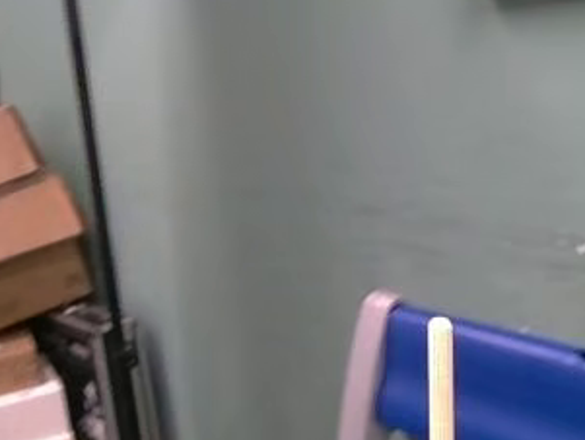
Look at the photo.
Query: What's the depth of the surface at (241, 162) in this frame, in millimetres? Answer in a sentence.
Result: The surface at (241, 162) appears at a camera distance of 1310 mm.
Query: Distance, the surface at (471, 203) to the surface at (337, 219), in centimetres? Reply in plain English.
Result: Straight-line distance, the surface at (471, 203) to the surface at (337, 219): 26.4 cm.
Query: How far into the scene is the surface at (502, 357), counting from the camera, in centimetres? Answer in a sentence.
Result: The surface at (502, 357) has a depth from the camera of 38.3 cm.
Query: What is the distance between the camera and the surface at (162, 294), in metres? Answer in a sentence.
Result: The camera is separated from the surface at (162, 294) by 1.648 m.
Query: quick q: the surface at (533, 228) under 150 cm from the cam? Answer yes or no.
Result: Yes.
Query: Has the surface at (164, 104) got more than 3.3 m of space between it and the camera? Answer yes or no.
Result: No.
